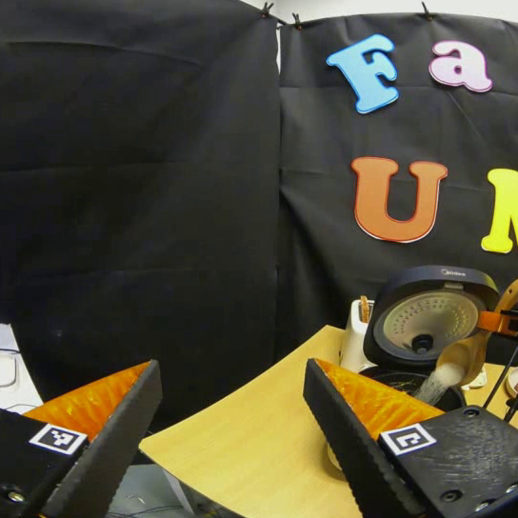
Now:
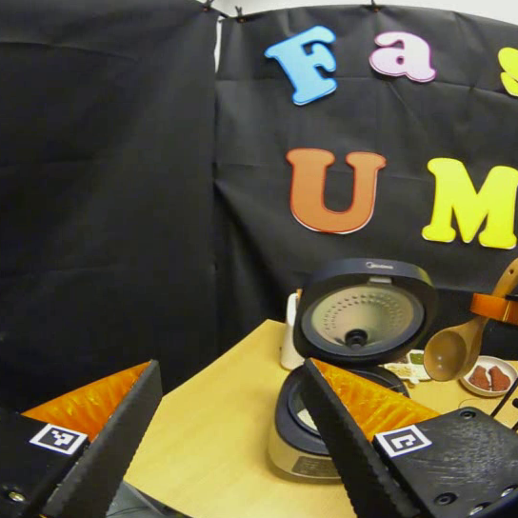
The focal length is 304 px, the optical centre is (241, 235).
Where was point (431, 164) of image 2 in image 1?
[491, 174]
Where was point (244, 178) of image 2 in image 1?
[309, 185]
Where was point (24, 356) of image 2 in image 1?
[80, 353]
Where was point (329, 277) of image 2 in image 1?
[407, 283]
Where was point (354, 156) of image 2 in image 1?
[417, 166]
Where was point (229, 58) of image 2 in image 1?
[290, 65]
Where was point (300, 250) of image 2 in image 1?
[363, 258]
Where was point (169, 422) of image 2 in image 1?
[229, 422]
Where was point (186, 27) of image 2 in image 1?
[247, 33]
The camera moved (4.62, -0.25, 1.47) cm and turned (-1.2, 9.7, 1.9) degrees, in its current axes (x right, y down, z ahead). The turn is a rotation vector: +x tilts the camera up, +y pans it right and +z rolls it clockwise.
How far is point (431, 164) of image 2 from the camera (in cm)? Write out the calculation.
Same point in image 1: (491, 174)
Lens distortion: too large to triangulate
Depth ~ 79.2 cm
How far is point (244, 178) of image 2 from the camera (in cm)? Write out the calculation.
Same point in image 1: (309, 185)
Lens distortion: too large to triangulate
Depth ~ 105.0 cm
